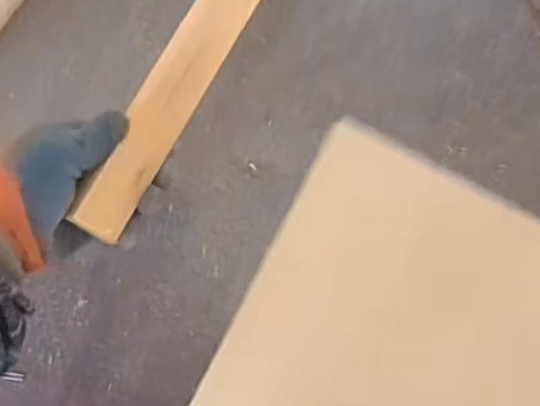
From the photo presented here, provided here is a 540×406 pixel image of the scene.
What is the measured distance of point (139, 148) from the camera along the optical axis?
0.498m

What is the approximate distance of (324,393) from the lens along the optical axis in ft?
1.411

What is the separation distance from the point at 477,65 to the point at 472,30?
0.034 meters

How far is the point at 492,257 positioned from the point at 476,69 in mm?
270

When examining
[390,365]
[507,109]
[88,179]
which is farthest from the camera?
[507,109]

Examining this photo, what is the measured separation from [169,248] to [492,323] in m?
0.287

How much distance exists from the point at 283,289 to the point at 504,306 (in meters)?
0.147

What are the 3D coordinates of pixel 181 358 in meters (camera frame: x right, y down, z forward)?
(-0.077, 0.137, 0.573)

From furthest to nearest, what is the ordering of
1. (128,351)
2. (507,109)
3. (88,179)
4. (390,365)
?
1. (507,109)
2. (128,351)
3. (88,179)
4. (390,365)

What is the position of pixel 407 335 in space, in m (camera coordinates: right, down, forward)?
(0.092, 0.089, 0.428)

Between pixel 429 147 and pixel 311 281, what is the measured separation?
0.241 metres

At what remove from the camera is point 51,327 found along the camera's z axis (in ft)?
1.880

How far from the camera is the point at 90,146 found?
1.555ft

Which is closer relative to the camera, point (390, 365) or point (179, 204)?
point (390, 365)

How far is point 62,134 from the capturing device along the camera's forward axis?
18.30 inches

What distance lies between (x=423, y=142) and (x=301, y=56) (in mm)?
138

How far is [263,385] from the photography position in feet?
1.415

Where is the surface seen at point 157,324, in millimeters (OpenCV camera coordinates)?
(-97, 108, 577)

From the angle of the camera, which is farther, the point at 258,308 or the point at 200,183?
the point at 200,183

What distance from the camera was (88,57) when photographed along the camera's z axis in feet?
2.015

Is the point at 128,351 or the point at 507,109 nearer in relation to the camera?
the point at 128,351

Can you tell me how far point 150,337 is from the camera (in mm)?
575

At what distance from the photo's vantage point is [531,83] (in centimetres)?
63.5
